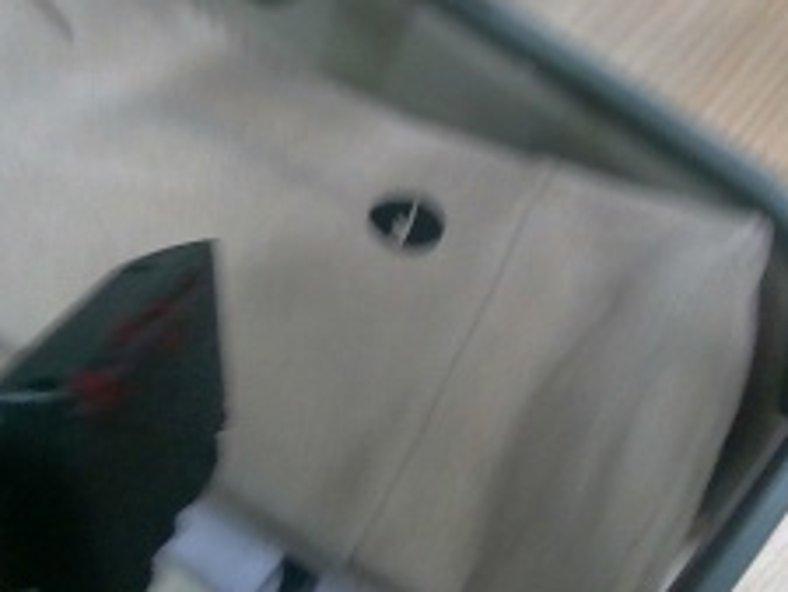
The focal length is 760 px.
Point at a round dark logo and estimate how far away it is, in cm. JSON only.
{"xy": [404, 218], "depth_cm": 14.8}
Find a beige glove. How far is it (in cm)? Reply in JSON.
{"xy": [488, 310], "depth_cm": 13.9}
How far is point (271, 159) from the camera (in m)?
0.149
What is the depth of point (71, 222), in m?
0.125
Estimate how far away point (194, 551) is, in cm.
12.8
